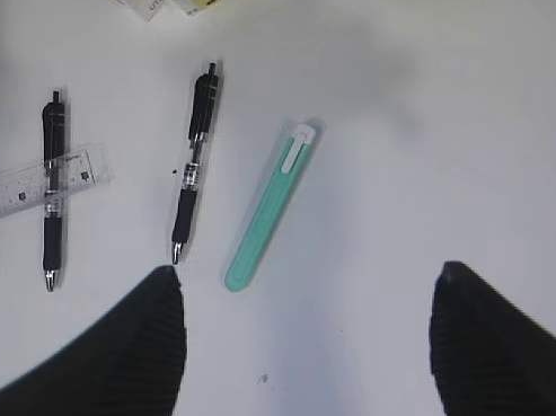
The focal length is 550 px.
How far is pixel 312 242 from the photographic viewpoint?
15.42 inches

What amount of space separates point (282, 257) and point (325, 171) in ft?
0.223

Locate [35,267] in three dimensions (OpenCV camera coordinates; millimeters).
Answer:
(-181, 44, 432)

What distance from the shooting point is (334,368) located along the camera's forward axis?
0.390 metres

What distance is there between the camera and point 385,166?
382mm

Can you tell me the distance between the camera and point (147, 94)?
415 millimetres

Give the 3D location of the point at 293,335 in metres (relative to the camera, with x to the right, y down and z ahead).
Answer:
(0.011, 0.089, 0.395)

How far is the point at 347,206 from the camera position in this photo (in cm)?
38.7

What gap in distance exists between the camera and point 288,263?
39.5 cm

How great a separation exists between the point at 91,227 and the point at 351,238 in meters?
0.193

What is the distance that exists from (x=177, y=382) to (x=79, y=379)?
0.041m

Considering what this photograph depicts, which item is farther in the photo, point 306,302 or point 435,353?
point 306,302

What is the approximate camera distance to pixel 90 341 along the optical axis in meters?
0.090

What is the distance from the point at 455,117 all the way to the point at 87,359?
0.334 m

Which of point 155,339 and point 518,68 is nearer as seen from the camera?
point 155,339

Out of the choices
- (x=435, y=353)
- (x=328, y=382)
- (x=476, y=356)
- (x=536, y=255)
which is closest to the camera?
(x=476, y=356)

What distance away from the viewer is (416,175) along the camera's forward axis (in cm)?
37.7

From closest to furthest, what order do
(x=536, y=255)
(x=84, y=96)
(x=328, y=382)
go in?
(x=536, y=255) < (x=328, y=382) < (x=84, y=96)

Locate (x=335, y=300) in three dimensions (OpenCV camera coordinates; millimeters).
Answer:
(40, 64, 389)

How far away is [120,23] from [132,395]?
38.0cm

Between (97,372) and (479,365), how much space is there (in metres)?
0.059

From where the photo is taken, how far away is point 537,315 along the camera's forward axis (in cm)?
36.3

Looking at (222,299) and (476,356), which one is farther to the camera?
(222,299)
